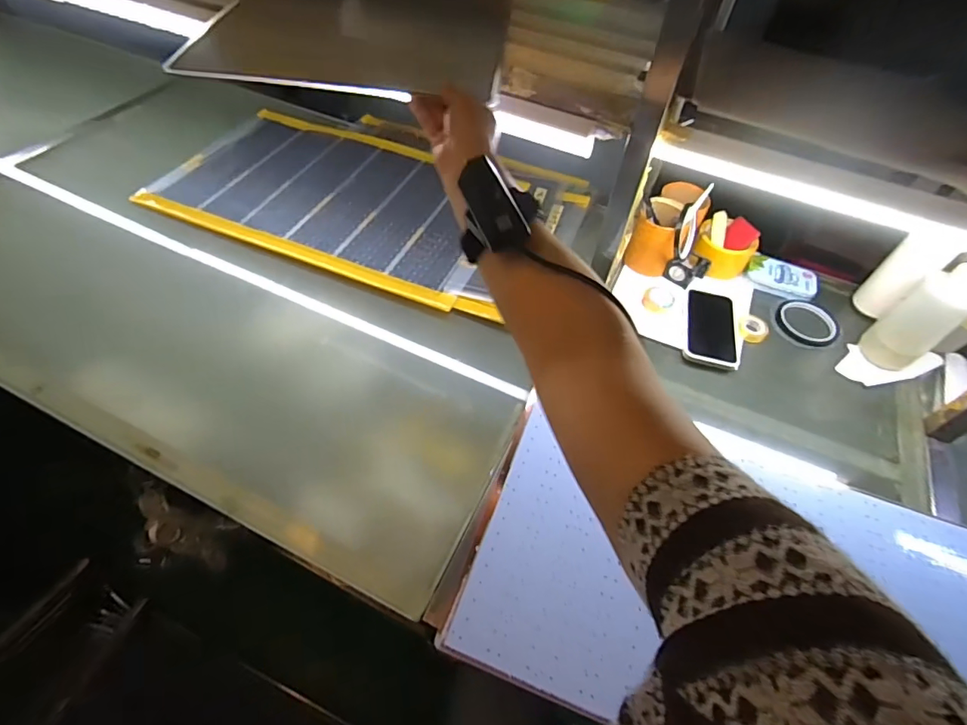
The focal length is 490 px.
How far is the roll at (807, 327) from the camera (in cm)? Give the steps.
Edge pixels: (777, 308), (837, 339)
Physical size parallel to the image plane ≈ 10.8 cm
Apparent size = √((837 − 777)² + (339 − 308)²) = 68 px
Distance from the camera = focal length × physical size ÷ apparent size = 490 × 10.8 ÷ 68 = 77.8 cm
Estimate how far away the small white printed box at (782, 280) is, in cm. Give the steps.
Edge pixels: (748, 267), (818, 291)
Physical size parallel to the image plane ≈ 12.5 cm
Apparent size = √((818 − 748)² + (291 − 267)²) = 74 px
Distance from the camera = focal length × physical size ÷ apparent size = 490 × 12.5 ÷ 74 = 82.8 cm
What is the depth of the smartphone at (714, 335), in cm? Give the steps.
Edge pixels: (710, 292), (710, 367)
Physical size parallel to the image plane ≈ 11.4 cm
Apparent size = 367 − 292 = 75 px
Distance from the camera = focal length × physical size ÷ apparent size = 490 × 11.4 ÷ 75 = 74.5 cm
